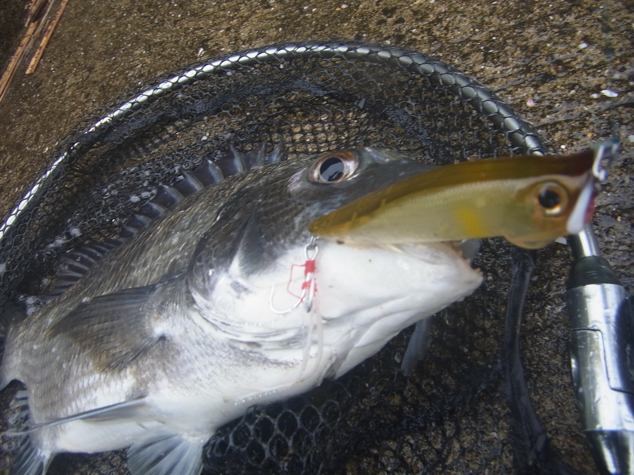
Do you know how wide the minnow lure near [473, 203] is? Answer: 1.6cm
the depth at the minnow lure near [473, 203]? Answer: 9.8cm
Check the length of the minnow lure near [473, 203]. Answer: 6.2cm
